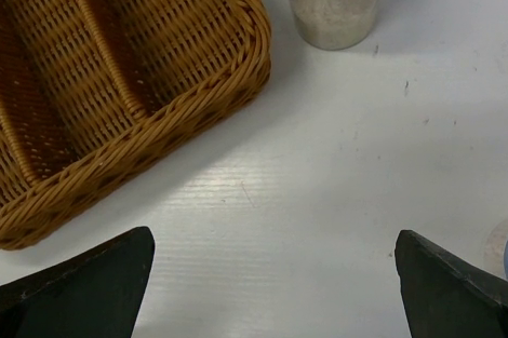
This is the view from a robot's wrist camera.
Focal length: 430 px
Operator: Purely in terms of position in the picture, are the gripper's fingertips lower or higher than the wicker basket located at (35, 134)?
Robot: lower
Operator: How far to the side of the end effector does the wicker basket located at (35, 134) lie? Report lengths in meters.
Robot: left: 0.181 meters
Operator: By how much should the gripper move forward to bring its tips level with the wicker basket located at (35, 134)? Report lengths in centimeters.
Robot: 14.3 centimeters
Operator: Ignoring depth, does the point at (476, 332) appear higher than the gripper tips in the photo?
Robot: no
